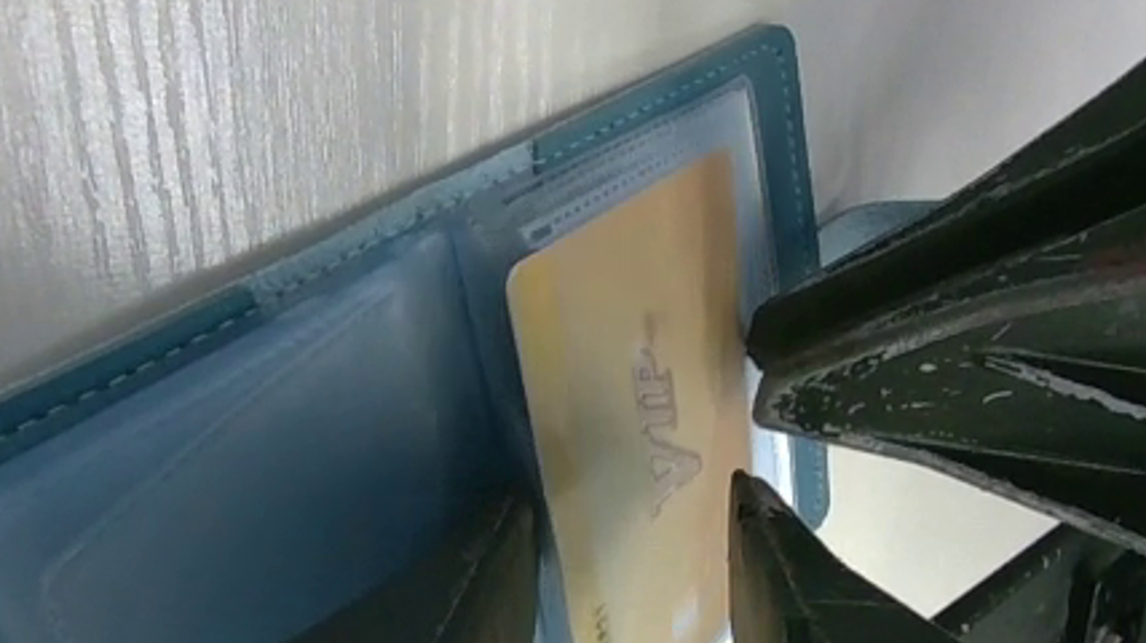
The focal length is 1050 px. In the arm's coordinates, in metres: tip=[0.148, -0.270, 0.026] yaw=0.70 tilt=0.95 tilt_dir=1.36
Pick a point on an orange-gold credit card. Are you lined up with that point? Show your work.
Orange-gold credit card: at (627, 306)
Going straight down, the gripper lands at: (609, 495)
Gap right in the image ≈ 0.006 m
Gap up in the image ≈ 0.027 m
Image right, in the arm's axes = (cos(yaw), sin(yaw)) = (cos(0.70), sin(0.70)) = (0.765, 0.644)
Image up, in the arm's axes = (-sin(yaw), cos(yaw)) = (-0.644, 0.765)
Move = gap right × image right + gap up × image up = 0.006 × (0.765, 0.644) + 0.027 × (-0.644, 0.765) = (-0.013, 0.025) m
Target = tip + move = (0.148, -0.270) + (-0.013, 0.025) = (0.135, -0.245) m
Length of the move = √((-0.013)² + 0.025²) = 0.028 m
Lined up (within 0.02 m)? 0.028 ≥ 0.02, so no
